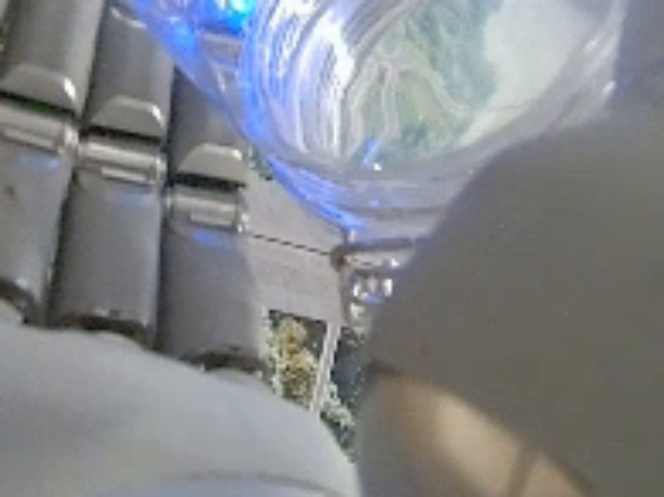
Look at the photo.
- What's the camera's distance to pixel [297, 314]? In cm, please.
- Its depth is about 67.4 cm.
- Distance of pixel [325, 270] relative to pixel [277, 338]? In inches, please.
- It's about 2.7 in.
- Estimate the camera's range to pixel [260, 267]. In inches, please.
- About 25.7 in from the camera.
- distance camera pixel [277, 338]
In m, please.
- About 0.669 m from the camera.
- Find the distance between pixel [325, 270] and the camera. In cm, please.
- I'd say 67.8 cm.
